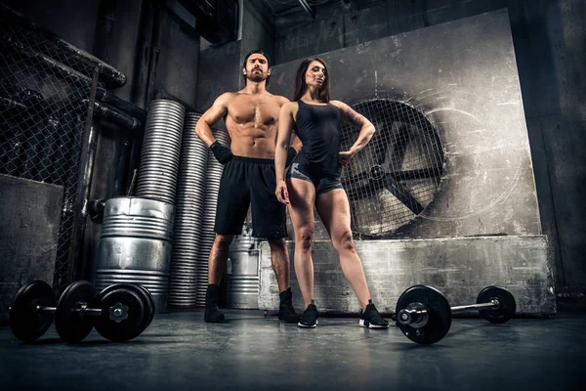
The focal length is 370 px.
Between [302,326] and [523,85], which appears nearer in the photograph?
[302,326]

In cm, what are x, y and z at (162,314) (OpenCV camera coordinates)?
(-127, 116, 358)

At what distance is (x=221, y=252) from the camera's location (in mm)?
2945

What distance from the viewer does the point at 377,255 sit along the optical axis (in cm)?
326

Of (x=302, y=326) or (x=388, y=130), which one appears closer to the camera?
(x=302, y=326)

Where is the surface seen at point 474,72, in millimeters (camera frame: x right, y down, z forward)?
(1950, -1320, 3947)

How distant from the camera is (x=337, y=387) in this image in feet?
3.32

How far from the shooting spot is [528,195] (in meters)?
3.46

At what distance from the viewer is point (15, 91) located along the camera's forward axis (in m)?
3.64

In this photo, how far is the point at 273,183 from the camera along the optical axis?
294cm

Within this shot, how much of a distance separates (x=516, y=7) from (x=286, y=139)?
14.0 ft

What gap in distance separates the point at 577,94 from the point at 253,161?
4084 millimetres

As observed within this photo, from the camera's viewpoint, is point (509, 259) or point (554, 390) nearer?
point (554, 390)

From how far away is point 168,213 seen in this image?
3990mm

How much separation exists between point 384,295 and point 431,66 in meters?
2.64

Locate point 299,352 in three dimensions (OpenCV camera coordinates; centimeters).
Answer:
(3, 65, 153)

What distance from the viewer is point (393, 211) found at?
4.51 metres

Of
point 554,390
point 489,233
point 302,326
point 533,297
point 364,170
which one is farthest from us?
point 364,170

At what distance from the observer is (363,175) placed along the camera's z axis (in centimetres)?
423

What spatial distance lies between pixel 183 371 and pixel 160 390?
21 cm

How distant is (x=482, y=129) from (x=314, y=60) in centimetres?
205

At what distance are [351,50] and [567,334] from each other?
375 centimetres

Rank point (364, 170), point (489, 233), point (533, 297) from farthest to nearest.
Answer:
point (364, 170)
point (489, 233)
point (533, 297)
